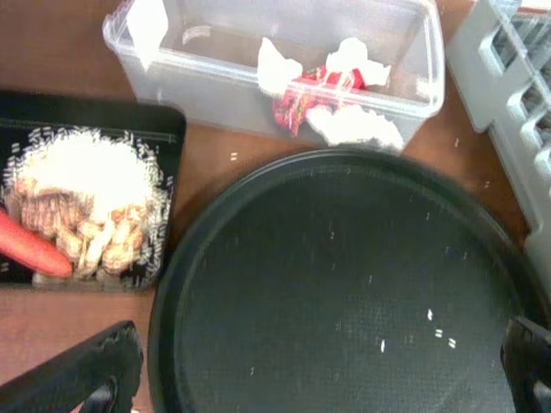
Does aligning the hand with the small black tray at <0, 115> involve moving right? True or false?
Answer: False.
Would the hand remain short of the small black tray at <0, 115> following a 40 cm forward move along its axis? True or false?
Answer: False.
